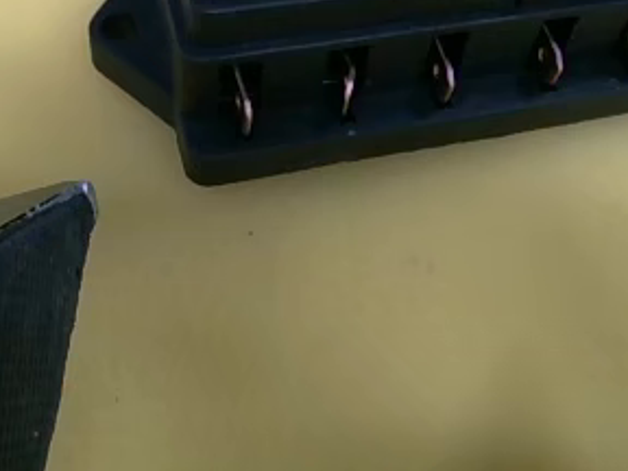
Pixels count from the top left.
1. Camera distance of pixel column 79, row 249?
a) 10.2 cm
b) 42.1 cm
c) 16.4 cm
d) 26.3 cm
a
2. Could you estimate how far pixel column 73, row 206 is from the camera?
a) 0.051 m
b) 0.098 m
b
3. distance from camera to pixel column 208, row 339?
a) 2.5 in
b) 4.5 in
b
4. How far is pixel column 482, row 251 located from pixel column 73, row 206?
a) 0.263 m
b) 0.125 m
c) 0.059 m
c
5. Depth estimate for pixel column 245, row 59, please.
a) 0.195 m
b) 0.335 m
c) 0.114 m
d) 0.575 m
c
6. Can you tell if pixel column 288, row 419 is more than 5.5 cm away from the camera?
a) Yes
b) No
a
